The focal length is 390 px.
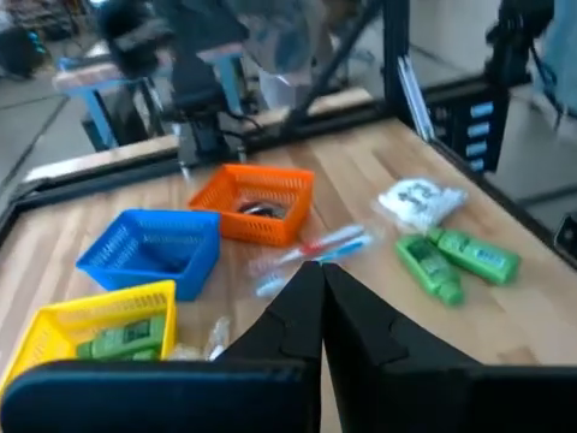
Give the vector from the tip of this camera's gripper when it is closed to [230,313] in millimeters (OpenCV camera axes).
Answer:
(-73, 86, 317)

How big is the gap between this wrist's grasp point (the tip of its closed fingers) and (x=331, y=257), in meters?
0.36

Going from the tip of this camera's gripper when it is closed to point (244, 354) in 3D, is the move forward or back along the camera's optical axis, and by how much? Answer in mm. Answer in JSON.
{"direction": "back", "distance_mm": 50}

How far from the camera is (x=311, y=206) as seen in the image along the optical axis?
557 millimetres

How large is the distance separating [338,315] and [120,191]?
675mm

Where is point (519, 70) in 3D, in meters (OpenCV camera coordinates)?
(0.429, -0.271, 0.722)

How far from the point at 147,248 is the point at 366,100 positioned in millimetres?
495

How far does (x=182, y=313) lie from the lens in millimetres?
437

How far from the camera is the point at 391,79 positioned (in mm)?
685

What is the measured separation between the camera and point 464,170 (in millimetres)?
564

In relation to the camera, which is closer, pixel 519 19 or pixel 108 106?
pixel 519 19

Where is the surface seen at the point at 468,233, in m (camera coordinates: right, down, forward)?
(0.213, 0.021, 0.464)

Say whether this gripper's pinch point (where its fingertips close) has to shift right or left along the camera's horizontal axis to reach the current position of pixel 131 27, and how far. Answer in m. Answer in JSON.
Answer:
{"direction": "left", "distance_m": 0.139}

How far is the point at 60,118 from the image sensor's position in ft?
10.51

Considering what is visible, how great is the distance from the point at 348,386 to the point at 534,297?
1.264 ft

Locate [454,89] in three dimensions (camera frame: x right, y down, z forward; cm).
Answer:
(31.4, -24.0, 73.8)

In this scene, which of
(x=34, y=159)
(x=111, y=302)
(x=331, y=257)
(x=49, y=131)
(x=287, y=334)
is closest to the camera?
(x=287, y=334)

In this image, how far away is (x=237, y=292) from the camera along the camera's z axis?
44.9 cm

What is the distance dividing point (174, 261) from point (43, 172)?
0.44 meters

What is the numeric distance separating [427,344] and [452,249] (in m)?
0.39

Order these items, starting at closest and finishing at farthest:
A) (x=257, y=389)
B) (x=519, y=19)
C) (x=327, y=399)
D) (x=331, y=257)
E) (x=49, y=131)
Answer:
(x=257, y=389) → (x=327, y=399) → (x=331, y=257) → (x=519, y=19) → (x=49, y=131)

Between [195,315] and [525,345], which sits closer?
[525,345]

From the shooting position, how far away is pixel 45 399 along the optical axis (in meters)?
0.03

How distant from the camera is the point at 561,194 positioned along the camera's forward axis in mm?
1657

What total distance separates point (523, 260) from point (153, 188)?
0.56 metres

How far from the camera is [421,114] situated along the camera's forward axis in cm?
65.6

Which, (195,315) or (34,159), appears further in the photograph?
(34,159)
